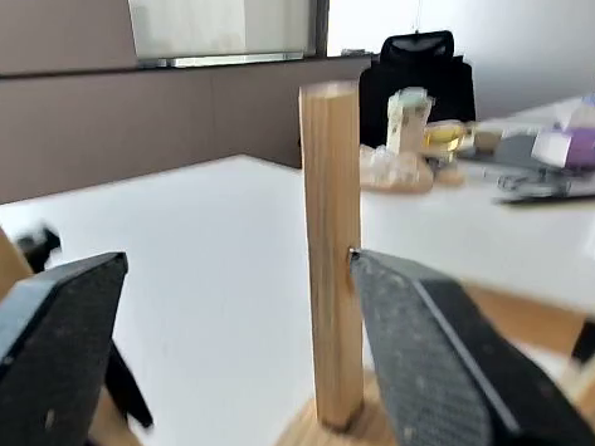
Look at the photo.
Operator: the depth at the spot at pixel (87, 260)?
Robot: 8.5 centimetres, roughly.
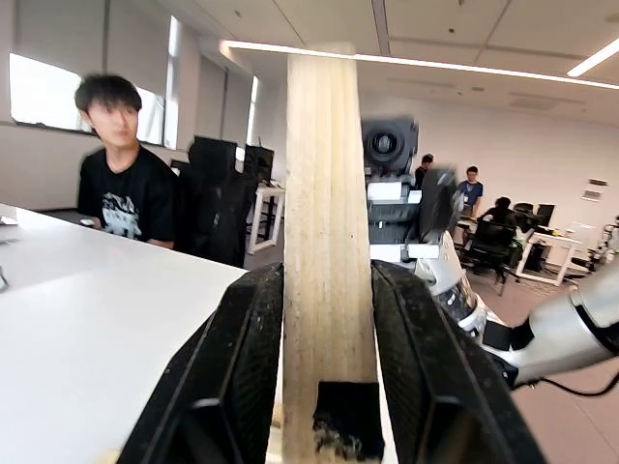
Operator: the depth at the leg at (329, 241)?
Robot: 9.7 centimetres, roughly.
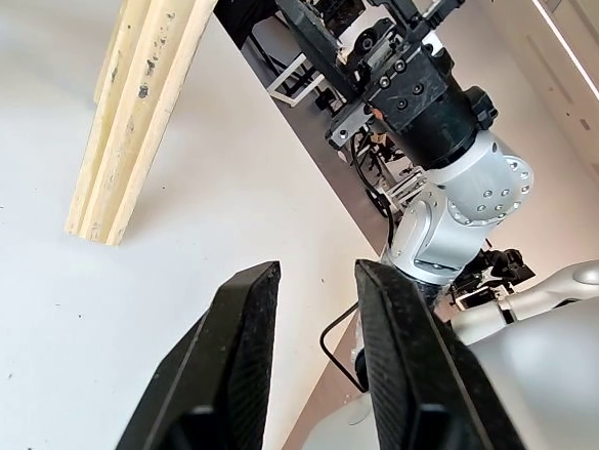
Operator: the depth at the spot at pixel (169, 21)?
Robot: 18.1 centimetres, roughly.
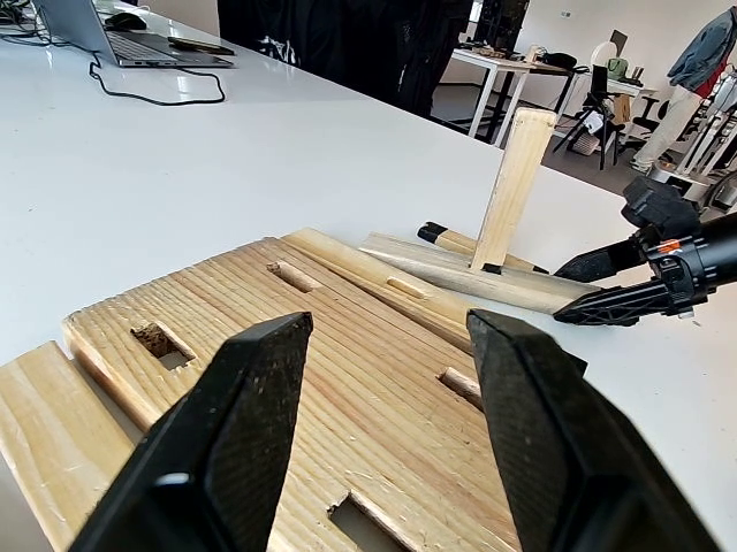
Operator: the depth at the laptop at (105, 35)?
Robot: 58.1 centimetres, roughly.
